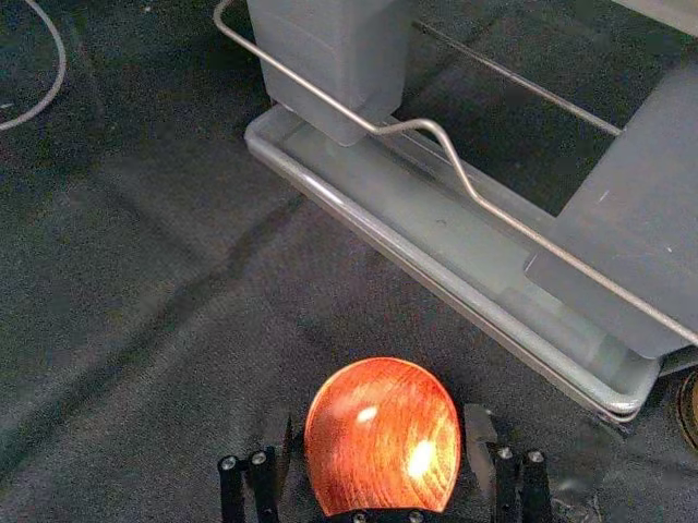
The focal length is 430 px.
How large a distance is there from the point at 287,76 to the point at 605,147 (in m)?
0.201

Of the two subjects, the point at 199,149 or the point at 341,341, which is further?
the point at 199,149

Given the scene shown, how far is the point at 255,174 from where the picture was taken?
252 mm

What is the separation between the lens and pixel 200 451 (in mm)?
192

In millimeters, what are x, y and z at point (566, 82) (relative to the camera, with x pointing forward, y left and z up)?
(293, -150, 124)

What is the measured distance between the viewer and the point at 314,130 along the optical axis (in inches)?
9.81

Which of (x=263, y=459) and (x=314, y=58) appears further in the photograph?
(x=314, y=58)

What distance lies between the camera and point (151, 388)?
0.202m

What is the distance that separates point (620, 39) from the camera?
30.8 centimetres

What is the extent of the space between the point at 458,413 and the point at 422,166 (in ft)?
0.435

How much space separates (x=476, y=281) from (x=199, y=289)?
14.0 cm

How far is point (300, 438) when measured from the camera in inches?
7.55

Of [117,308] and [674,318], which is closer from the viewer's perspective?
[674,318]

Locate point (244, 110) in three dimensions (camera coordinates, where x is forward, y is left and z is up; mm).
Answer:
(273, 66, 97)

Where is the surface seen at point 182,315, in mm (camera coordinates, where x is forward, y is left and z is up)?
(216, 84, -27)

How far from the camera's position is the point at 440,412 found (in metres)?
0.171

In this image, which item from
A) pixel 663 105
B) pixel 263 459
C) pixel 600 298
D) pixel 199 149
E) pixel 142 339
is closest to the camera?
pixel 663 105

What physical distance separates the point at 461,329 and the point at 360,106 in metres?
0.116

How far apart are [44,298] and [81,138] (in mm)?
103

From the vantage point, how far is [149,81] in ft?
0.927

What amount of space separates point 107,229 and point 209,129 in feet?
0.281

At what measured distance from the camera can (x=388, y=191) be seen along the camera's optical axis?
0.236 metres

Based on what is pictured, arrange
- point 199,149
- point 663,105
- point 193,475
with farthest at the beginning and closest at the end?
point 199,149
point 193,475
point 663,105
